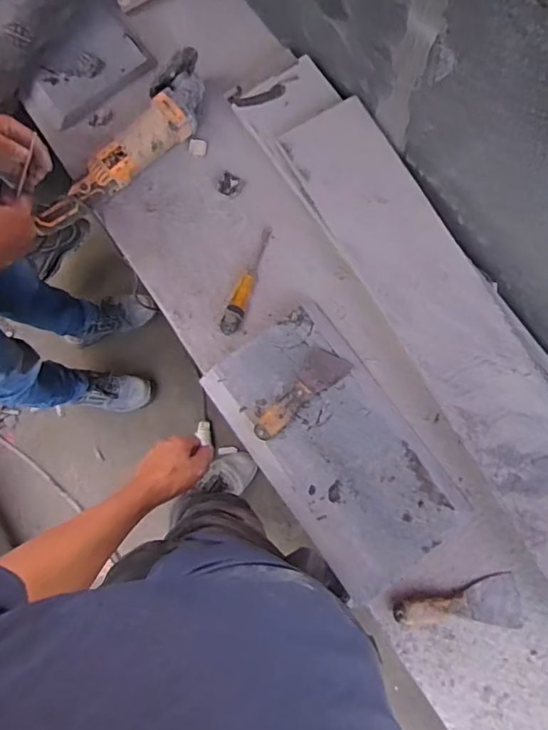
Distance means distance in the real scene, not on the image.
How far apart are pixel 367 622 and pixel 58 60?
1.072m

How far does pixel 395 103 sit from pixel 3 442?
4.849ft

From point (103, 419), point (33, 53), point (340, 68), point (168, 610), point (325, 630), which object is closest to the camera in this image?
point (168, 610)

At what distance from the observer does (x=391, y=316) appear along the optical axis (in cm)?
72.8

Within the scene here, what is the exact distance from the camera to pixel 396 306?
726 millimetres

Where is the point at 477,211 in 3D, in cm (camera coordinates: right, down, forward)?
(29.2, -22.0, 71.7)

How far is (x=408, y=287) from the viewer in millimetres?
728

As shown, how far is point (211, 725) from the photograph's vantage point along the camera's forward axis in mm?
206

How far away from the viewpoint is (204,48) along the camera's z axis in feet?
3.056

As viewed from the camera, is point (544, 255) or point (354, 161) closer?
point (544, 255)

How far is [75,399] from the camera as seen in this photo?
4.850 feet

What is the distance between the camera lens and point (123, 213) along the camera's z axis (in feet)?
2.848

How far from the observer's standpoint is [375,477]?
74.5cm

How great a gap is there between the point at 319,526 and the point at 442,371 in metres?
0.287

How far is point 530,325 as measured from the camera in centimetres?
75.1

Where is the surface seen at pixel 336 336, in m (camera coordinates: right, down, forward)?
(0.101, -0.045, 0.800)

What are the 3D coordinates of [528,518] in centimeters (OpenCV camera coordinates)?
(34.2, 20.6, 67.3)

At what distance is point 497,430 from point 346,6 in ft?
2.060

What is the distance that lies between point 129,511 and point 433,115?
2.091 feet

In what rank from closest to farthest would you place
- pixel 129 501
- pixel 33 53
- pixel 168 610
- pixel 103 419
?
pixel 168 610
pixel 129 501
pixel 33 53
pixel 103 419

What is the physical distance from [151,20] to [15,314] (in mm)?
735

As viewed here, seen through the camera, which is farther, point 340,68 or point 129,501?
point 340,68

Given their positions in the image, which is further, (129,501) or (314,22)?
(314,22)
